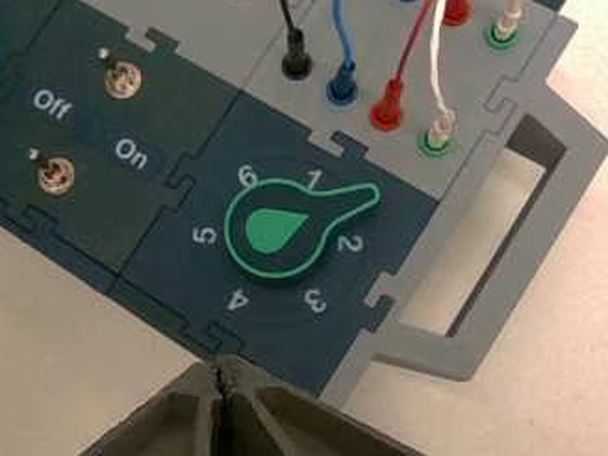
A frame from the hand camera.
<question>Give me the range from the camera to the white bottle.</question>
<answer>I don't see a white bottle.</answer>
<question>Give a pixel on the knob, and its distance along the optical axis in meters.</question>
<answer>(x=295, y=225), 0.325 m</answer>
